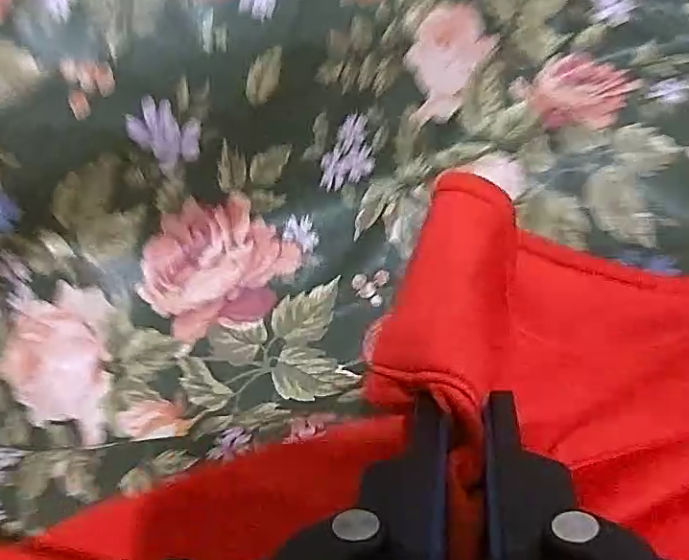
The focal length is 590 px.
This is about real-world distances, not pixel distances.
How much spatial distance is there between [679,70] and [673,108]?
2.4 centimetres

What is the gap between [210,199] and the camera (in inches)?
8.77

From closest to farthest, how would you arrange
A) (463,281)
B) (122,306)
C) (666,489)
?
(666,489), (463,281), (122,306)

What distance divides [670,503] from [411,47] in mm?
187

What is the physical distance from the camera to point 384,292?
21.8cm

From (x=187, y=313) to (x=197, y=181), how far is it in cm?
4.9

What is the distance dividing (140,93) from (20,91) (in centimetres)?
4.5

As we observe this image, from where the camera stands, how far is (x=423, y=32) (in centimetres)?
22.1

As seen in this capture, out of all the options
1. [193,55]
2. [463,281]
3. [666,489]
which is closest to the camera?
[666,489]

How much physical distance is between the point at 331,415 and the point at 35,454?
0.106 metres

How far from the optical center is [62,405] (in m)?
0.206

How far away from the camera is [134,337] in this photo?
0.710 feet

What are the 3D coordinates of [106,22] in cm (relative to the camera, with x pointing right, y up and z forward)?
(-8.7, 8.7, 18.1)

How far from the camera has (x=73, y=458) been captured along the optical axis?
0.171 meters

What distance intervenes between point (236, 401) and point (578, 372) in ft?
0.386

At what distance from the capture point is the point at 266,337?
21.6cm

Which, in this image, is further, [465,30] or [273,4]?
[465,30]

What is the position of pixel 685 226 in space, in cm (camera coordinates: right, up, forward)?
(12.7, 2.0, 19.4)

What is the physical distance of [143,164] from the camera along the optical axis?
204 mm

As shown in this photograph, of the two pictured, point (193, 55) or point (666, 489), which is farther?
point (193, 55)

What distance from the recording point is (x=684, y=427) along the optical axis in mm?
122

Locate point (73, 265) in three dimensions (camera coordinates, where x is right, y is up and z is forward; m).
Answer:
(-0.108, 0.005, 0.217)

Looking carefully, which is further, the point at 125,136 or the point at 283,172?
the point at 283,172
